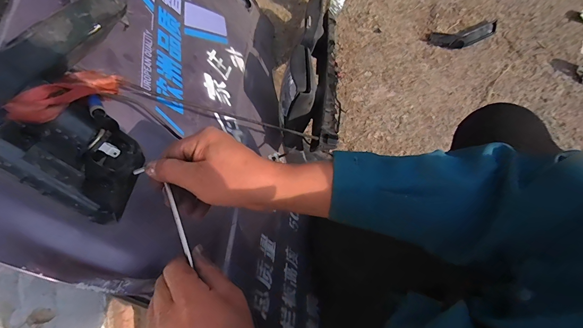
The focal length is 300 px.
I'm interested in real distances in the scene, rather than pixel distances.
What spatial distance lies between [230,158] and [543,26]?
138.6 centimetres

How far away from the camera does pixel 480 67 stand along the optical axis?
3.511 feet

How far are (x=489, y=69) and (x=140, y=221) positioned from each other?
3.970ft

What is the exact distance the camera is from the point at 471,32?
1.10m

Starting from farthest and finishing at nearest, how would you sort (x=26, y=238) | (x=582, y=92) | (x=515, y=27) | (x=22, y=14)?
(x=515, y=27) → (x=582, y=92) → (x=22, y=14) → (x=26, y=238)

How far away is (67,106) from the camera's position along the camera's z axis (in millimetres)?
310

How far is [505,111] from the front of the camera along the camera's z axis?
1.690 ft

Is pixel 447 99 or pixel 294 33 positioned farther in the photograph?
pixel 294 33

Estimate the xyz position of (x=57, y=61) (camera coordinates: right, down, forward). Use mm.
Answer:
(-244, -107, 310)

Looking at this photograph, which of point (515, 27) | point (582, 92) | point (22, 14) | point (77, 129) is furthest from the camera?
point (515, 27)

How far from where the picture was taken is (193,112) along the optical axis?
53.5cm

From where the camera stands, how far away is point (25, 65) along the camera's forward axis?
0.29 m

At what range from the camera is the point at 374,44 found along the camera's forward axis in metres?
1.13

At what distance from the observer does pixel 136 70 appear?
1.569 feet

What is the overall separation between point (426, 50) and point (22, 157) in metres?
1.19

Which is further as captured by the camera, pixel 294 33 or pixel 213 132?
pixel 294 33

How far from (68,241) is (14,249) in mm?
46

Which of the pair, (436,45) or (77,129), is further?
(436,45)

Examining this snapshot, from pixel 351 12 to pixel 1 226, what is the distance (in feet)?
4.08

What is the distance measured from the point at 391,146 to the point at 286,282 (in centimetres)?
60.0

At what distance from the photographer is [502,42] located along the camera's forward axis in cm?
109.9

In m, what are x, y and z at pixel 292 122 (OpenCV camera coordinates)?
(0.003, -0.097, 0.692)

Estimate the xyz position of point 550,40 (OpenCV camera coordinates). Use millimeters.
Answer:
(947, -452, 1088)
